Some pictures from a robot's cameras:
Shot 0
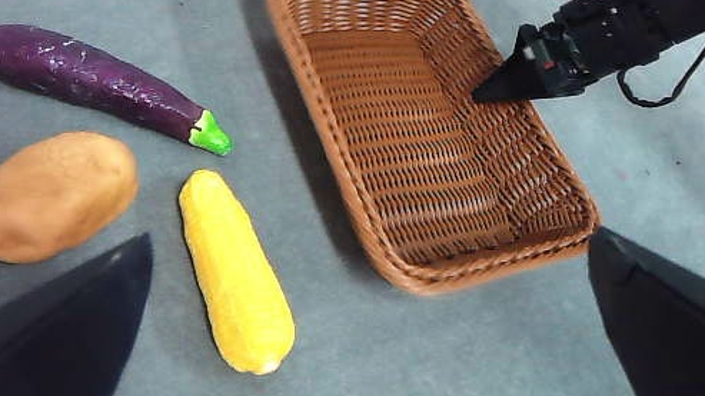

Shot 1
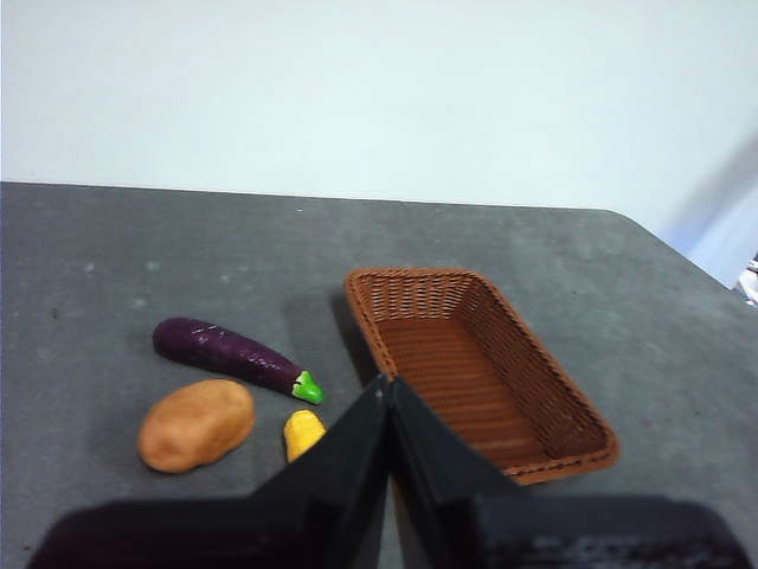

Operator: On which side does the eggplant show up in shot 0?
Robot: left
